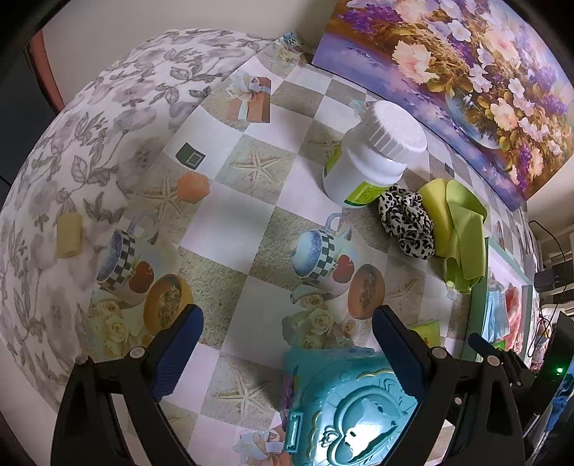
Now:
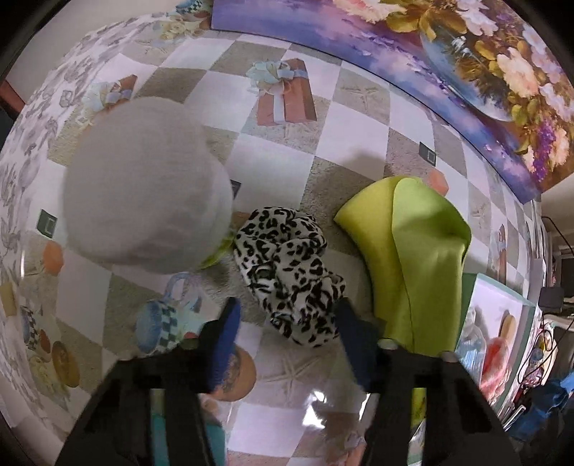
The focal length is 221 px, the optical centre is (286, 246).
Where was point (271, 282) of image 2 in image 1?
[400, 216]
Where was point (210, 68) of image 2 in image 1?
[325, 94]
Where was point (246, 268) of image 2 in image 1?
[387, 207]
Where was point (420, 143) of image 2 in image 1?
[445, 164]
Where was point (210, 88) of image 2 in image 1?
[331, 107]
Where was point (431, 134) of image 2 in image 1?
[450, 159]
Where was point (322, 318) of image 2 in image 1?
[425, 239]
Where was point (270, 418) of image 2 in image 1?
hidden
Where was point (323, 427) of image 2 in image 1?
hidden
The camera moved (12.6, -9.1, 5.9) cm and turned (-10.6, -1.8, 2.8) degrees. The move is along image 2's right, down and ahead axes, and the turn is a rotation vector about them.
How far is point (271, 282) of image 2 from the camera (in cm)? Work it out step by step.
In image 1: (400, 216)
Lens distortion: too large to triangulate
Estimated depth ≈ 12.4 cm
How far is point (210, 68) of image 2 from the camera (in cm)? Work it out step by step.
In image 1: (325, 94)
Lens distortion: too large to triangulate
Estimated depth ≈ 15.4 cm
